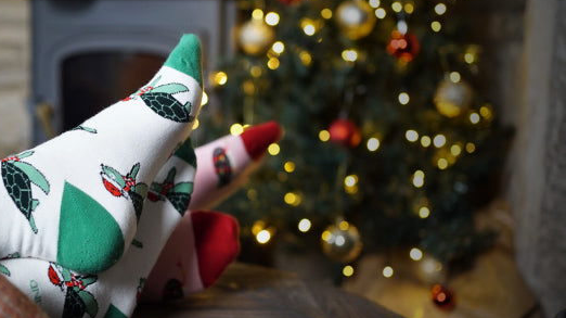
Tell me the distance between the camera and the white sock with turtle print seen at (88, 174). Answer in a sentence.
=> Relative to the camera, the white sock with turtle print seen at (88, 174) sits at a depth of 85 cm.
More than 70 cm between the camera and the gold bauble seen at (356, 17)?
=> yes
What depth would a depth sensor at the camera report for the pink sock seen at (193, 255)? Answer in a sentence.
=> The camera's distance to the pink sock seen at (193, 255) comes out to 98 cm.
